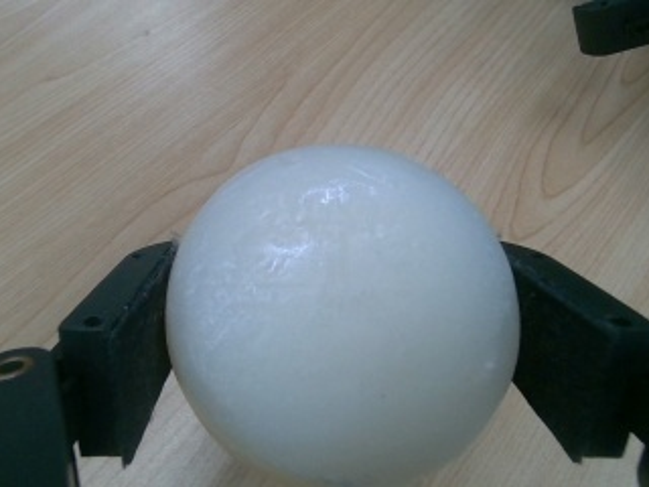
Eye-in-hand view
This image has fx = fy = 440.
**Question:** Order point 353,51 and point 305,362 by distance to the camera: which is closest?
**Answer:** point 305,362

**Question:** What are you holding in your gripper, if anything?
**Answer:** a smooth white ball

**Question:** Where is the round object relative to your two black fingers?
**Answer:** between them

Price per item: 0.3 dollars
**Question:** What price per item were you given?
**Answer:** 0.3 dollars

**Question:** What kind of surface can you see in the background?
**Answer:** light wood-grain surface

